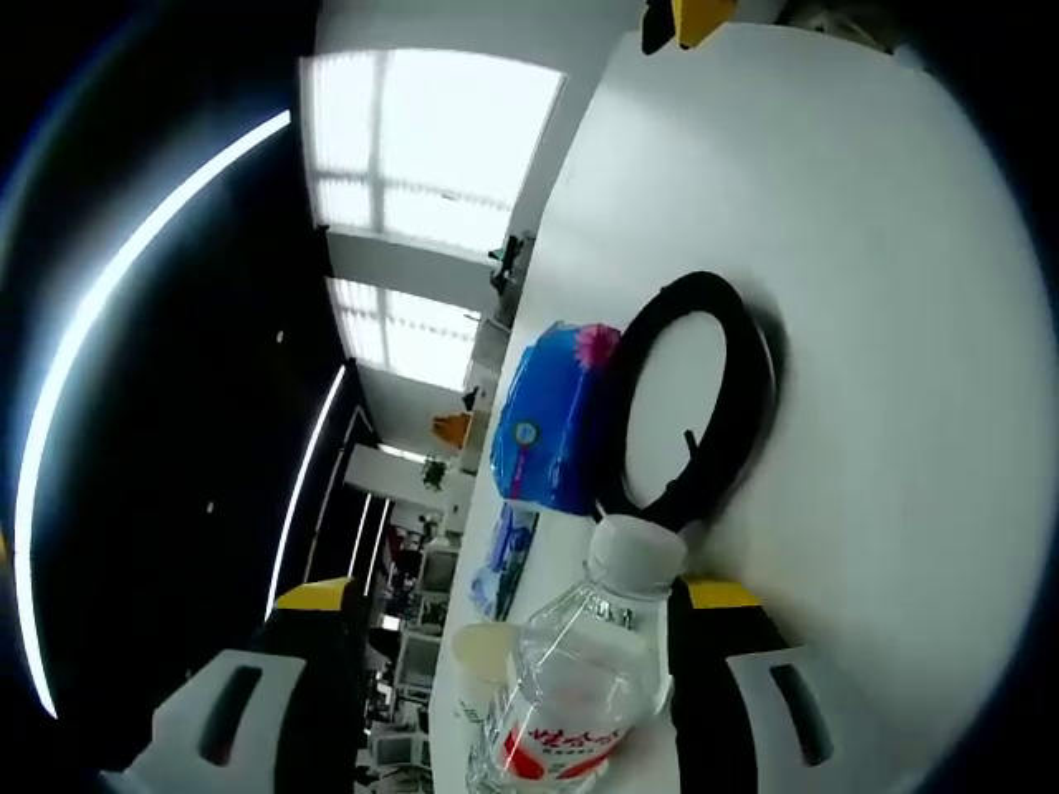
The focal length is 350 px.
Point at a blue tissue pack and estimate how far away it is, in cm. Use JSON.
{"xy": [541, 439], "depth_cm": 24.2}
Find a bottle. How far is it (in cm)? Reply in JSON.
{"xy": [586, 674], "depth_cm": 9.9}
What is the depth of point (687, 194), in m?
0.194
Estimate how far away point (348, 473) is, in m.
4.510
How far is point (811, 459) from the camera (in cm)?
8.3
